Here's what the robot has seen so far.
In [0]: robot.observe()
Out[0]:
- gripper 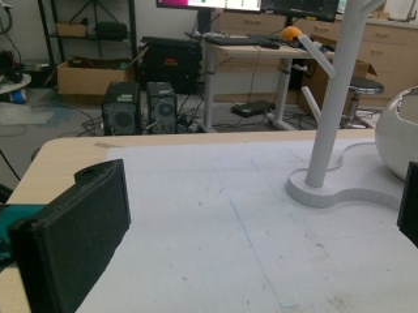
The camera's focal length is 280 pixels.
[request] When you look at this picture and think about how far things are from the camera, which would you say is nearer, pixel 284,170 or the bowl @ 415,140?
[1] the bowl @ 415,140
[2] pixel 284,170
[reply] [1]
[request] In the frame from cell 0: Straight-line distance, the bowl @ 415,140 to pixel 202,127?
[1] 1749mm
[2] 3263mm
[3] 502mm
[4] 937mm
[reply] [1]
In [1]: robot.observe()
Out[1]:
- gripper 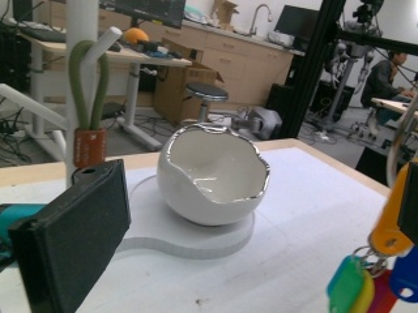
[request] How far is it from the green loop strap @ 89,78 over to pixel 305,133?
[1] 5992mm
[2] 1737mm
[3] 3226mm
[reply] [3]
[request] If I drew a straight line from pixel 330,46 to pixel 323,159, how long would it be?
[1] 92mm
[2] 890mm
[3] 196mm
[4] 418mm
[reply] [2]
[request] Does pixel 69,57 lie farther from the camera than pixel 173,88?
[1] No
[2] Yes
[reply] [1]
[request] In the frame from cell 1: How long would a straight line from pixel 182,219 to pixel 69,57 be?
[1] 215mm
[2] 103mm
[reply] [1]
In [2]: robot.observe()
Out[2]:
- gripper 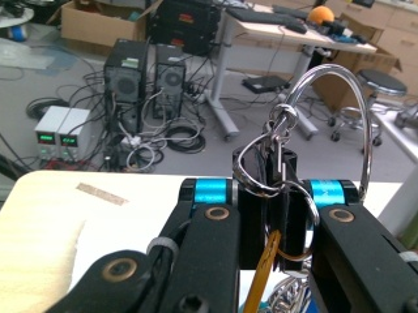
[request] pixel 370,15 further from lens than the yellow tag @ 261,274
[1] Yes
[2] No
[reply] [1]
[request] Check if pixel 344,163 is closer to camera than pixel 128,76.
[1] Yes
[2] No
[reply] [2]
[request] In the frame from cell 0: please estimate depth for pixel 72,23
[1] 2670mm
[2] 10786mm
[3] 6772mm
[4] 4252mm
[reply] [1]
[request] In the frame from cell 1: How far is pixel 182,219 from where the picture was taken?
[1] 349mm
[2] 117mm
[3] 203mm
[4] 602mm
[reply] [1]
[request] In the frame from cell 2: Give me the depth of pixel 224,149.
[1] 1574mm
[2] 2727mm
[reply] [1]
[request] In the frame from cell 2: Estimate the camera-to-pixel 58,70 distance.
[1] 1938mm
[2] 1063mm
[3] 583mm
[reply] [1]
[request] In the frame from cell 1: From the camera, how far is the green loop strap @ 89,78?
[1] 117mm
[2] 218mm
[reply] [2]
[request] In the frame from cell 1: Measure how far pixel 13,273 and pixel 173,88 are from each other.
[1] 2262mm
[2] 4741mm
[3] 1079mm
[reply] [1]
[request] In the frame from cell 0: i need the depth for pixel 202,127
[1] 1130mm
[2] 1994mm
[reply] [2]
